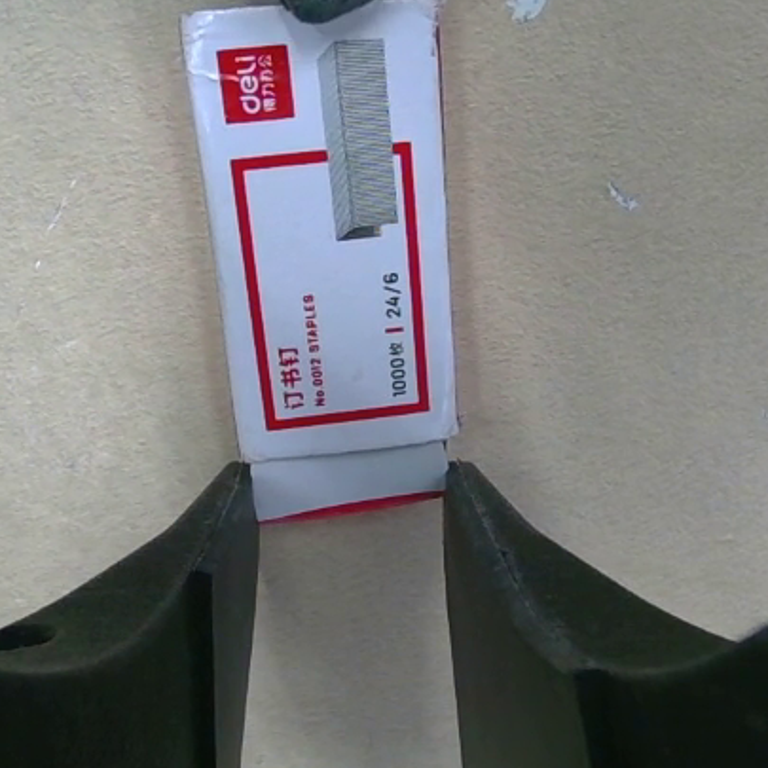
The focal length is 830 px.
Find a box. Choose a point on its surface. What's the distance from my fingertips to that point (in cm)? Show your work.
Where the fingertips would meet: at (351, 477), depth ≈ 15.0 cm
Box: at (313, 95), depth ≈ 11.8 cm
Ahead = object depth - fingertip depth = 11.8 - 15.0 = -3.2 cm
Right of the fingertips ≈ -0.5 cm
Down from the fingertips ≈ -5.8 cm
Straight-line distance = √(ahead² + right² + down²) = √((-3.2)² + (-0.5)² + (-5.8)²) = 6.6 cm
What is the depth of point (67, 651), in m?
0.065
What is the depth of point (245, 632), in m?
0.120
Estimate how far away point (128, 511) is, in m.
0.153
